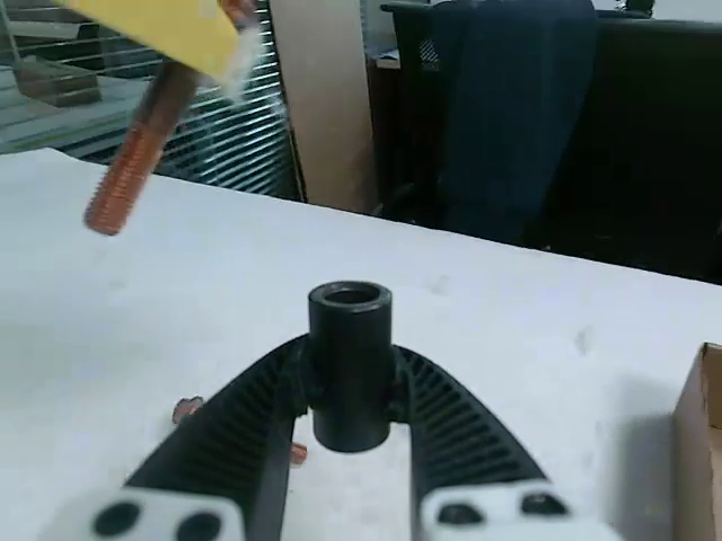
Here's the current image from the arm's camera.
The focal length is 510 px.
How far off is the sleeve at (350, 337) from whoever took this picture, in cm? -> 11.6
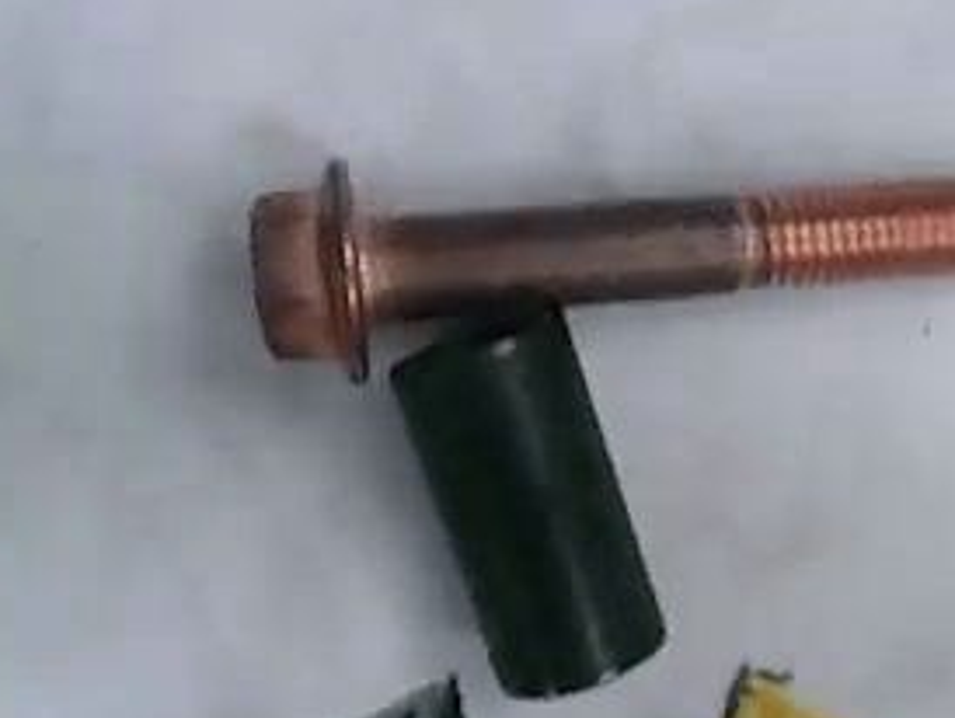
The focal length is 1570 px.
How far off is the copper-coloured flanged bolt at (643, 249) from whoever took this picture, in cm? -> 14.8
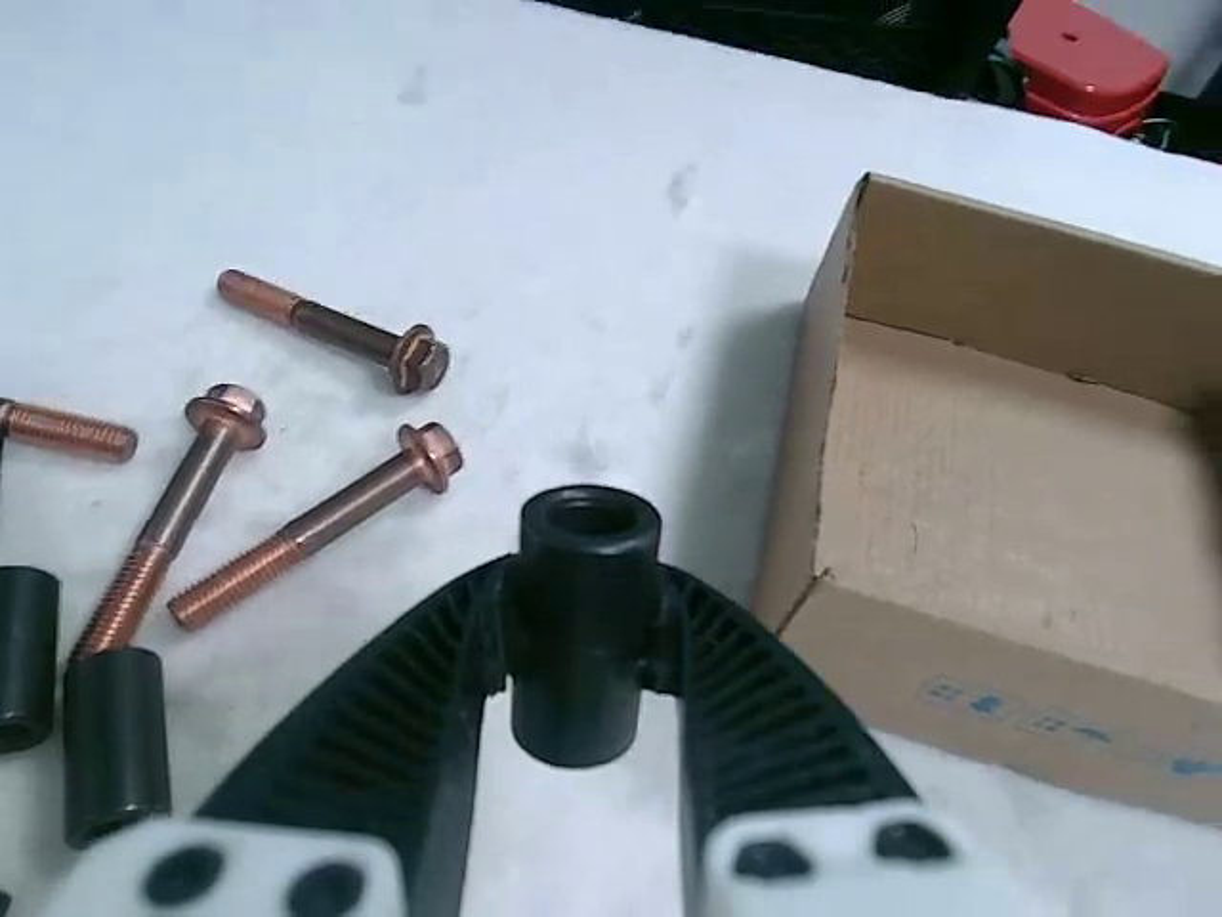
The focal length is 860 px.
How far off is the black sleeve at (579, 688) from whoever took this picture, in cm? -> 12.1
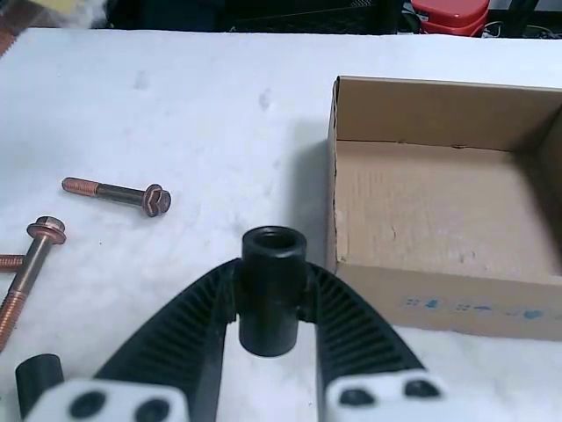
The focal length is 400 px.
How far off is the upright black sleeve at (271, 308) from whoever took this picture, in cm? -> 11.9
